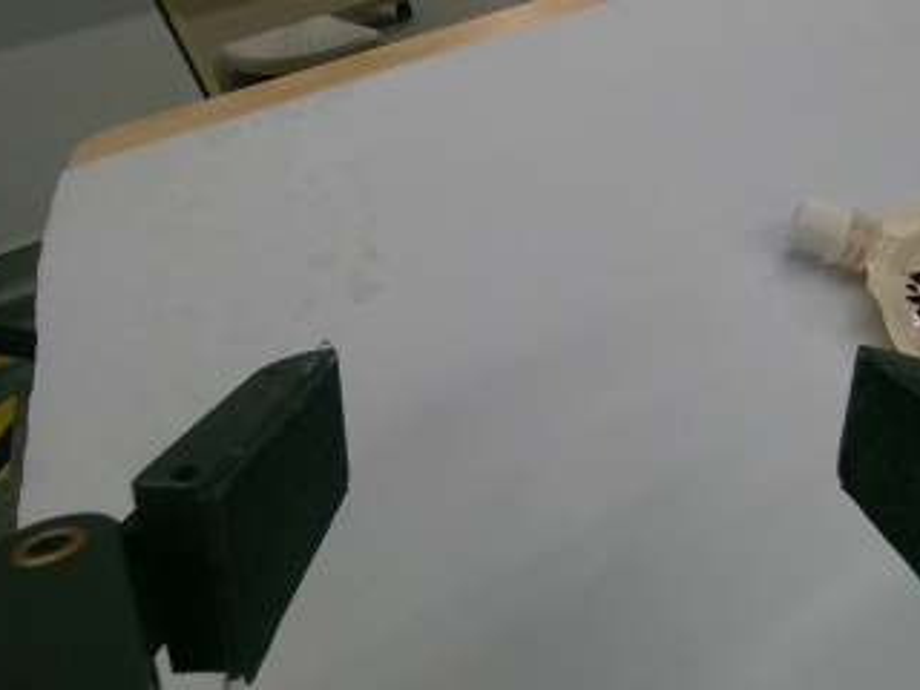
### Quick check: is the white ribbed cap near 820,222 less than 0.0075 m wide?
No

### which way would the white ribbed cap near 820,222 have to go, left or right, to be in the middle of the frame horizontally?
Left

